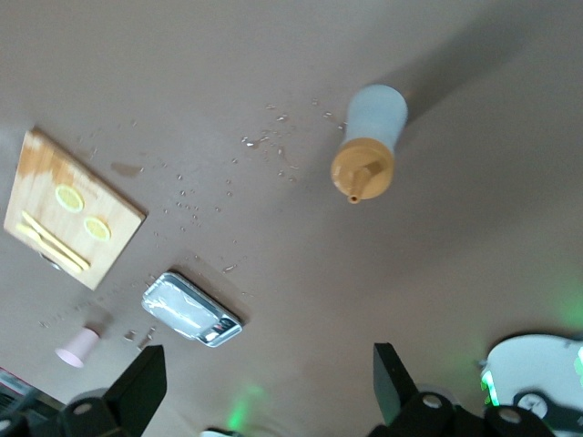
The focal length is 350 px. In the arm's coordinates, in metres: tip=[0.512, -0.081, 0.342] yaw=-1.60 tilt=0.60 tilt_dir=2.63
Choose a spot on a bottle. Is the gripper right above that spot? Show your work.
Bottle: pixel (363, 166)
Spot straight below the gripper: (344, 164)
Gap right in the image ≈ 0.017 m
Gap up in the image ≈ 0.001 m
Image right, in the arm's axes = (cos(yaw), sin(yaw)) = (cos(-1.60), sin(-1.60)) = (-0.029, -1.000)
Image up, in the arm's axes = (-sin(yaw), cos(yaw)) = (1.000, -0.029)
Move = gap right × image right + gap up × image up = 0.017 × (-0.029, -1.000) + 0.001 × (1.000, -0.029) = (0.001, -0.017) m
Target = tip + move = (0.512, -0.081) + (0.001, -0.017) = (0.513, -0.098) m
Distance to move = √(0.001² + (-0.017)²) = 0.017 m
Lined up (within 0.02 m)? 0.017 < 0.02, so yes
